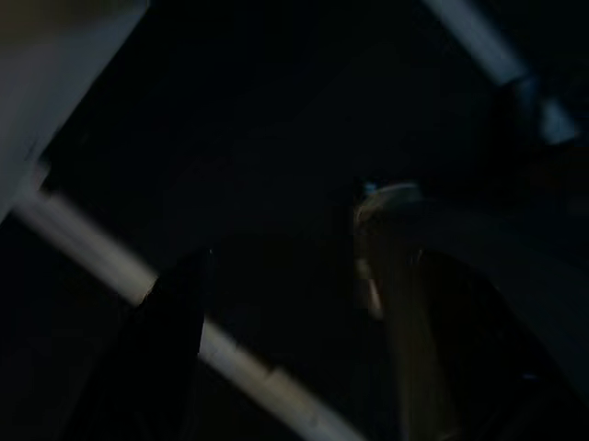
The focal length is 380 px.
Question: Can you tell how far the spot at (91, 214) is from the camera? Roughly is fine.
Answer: 0.53 meters

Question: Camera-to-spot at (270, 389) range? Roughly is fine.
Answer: 0.61 meters

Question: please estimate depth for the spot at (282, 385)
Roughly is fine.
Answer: 0.61 meters

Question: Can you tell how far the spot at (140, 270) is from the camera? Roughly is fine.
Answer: 0.55 meters

